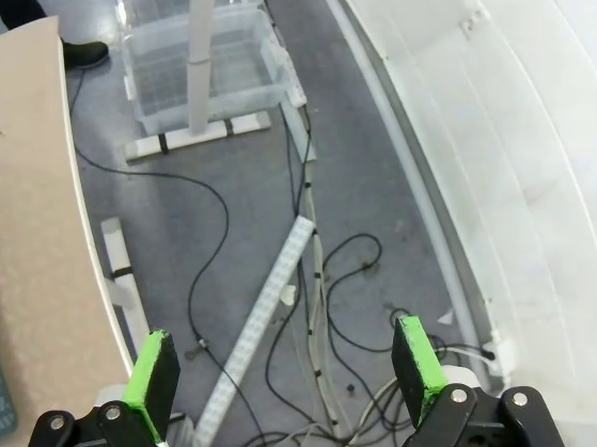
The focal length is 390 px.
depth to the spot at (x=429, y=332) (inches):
50
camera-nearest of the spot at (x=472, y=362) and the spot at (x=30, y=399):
spot at (x=30, y=399)
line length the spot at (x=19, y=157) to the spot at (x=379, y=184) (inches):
47
